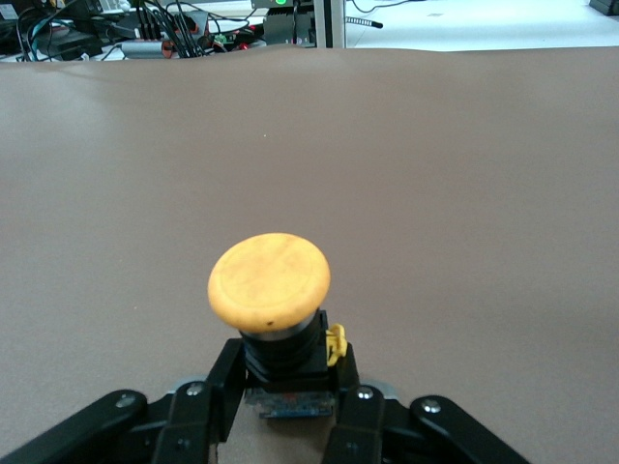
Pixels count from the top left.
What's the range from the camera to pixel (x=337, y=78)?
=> roughly 49.5 centimetres
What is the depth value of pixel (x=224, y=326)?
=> roughly 20.5 centimetres
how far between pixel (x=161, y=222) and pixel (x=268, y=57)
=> roughly 42.4 centimetres
